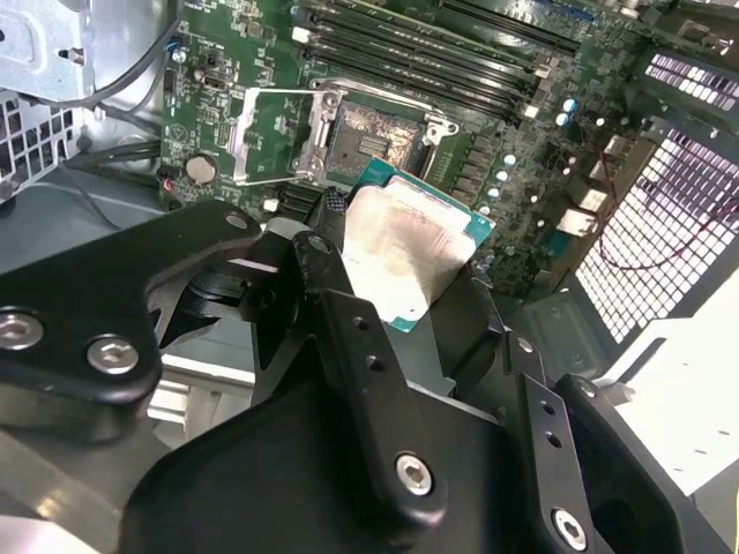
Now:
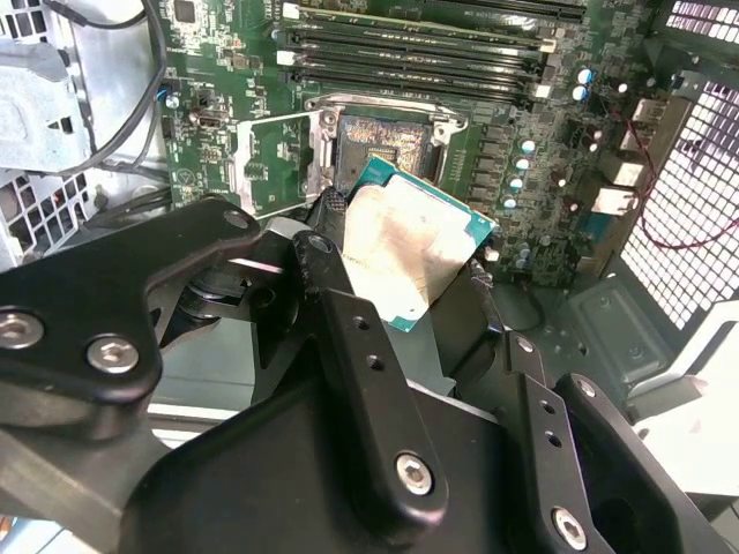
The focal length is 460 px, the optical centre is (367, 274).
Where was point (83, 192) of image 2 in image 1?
[68, 130]
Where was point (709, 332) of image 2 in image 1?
[642, 346]
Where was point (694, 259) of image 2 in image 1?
[638, 281]
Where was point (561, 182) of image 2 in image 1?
[533, 199]
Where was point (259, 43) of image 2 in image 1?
[276, 15]
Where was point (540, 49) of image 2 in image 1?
[536, 72]
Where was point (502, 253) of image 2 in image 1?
hidden
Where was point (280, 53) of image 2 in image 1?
[296, 29]
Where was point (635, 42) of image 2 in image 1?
[616, 83]
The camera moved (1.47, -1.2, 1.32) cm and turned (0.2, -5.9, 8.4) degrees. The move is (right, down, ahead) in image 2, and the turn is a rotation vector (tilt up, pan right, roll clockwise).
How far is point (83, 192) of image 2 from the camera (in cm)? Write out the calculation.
Same point in image 1: (68, 130)
Lens distortion: small
With the camera's turn undone = (68, 130) rotated by (-0.2, 5.9, -8.4) degrees = (115, 179)
Parallax in x = 115 − 83 = 32 px
Pixels from centre = 115 − 367 = -252 px
Depth = (focal length × move right − pixels from centre × move ahead) ÷ parallax = (460 × 1.47 − (-252) × 1.32) ÷ 32 = (676.2 − (-332.64)) ÷ 32 = 1008.84 ÷ 32 = 31.5 cm
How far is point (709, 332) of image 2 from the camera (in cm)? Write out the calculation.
Same point in image 1: (642, 346)
Lens distortion: small
With the camera's turn undone = (642, 346) rotated by (-0.2, 5.9, -8.4) degrees = (719, 305)
Parallax in y = 305 − 332 = -27 px
Pixels from centre = 305 − 274 = 31 px
Depth = (focal length × move down − pixels from centre × move ahead) ÷ parallax = (460 × (-1.2) − 31 × 1.32) ÷ (-27) = (-552 − 40.92) ÷ (-27) = -592.92 ÷ (-27) = 22.0 cm
